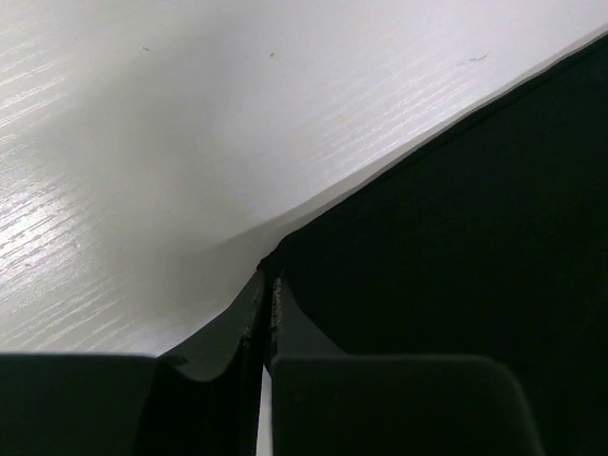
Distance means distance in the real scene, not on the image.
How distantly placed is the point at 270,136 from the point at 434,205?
70mm

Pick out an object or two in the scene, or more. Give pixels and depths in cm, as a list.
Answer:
- clothing (484, 215): 17.4 cm

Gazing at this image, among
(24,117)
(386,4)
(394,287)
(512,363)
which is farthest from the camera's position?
(512,363)

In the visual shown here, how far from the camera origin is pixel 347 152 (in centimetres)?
15.2

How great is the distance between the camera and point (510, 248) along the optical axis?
0.596ft

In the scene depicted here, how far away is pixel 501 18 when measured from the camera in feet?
0.525

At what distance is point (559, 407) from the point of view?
21.1cm

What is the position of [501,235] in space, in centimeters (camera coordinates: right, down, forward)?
(8.1, 0.3, 17.9)

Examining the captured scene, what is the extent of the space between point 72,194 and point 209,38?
6.3 cm

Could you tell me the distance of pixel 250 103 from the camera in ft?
0.450

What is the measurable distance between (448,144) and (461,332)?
78 millimetres

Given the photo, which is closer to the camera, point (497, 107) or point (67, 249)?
point (67, 249)

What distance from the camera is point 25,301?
12.8 centimetres

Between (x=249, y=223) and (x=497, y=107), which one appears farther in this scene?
(x=497, y=107)

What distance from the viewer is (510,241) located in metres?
0.181

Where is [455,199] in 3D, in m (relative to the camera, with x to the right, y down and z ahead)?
(0.059, -0.011, 0.169)

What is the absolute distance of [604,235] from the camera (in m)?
0.196
